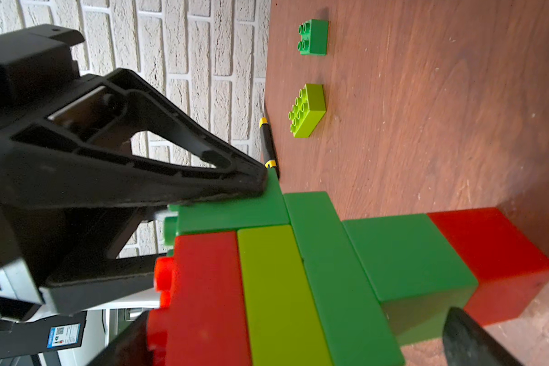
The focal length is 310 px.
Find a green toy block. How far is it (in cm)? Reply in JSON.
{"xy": [363, 347], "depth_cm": 7.8}
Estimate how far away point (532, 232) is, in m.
0.118
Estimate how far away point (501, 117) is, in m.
0.130
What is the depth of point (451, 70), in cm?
15.6
